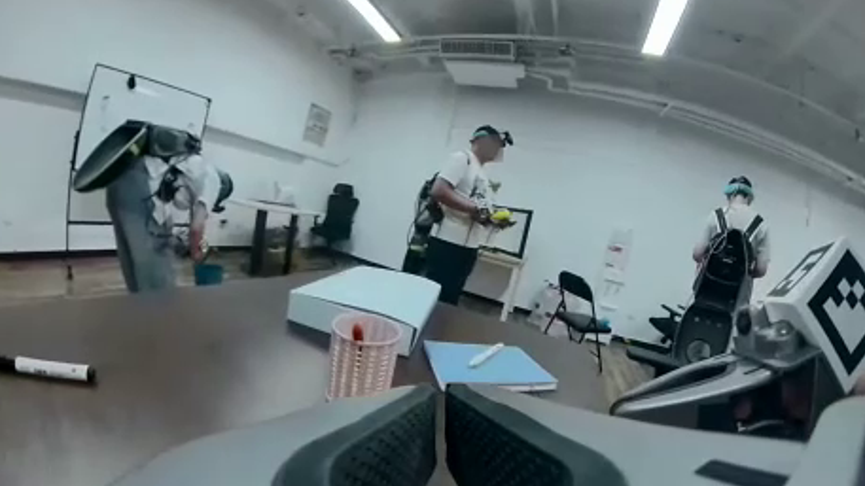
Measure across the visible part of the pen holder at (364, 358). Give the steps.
Real size ≈ 7.9 cm
Edges: (329, 353), (397, 358)
Size in the image = √((397 − 329)² + (358 − 353)²) = 68 px
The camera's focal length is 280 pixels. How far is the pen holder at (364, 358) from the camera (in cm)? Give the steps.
Distance from the camera = focal length × real size ÷ size in the image = 280 × 7.9 ÷ 68 = 32.5 cm
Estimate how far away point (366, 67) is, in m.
4.058
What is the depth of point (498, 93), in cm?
358.6
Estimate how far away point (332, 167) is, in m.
4.337
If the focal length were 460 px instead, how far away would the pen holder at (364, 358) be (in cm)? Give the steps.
Distance from the camera = focal length × real size ÷ size in the image = 460 × 7.9 ÷ 68 = 53.4 cm
